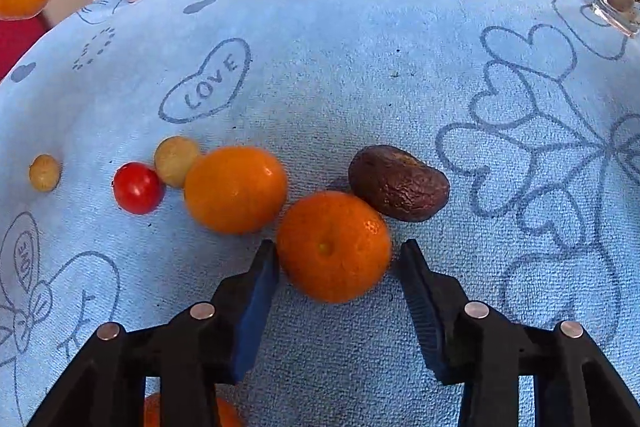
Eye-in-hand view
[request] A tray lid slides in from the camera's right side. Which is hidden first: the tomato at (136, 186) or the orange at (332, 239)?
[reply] The orange
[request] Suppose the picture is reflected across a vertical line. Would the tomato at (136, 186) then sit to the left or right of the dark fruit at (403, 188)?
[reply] Right
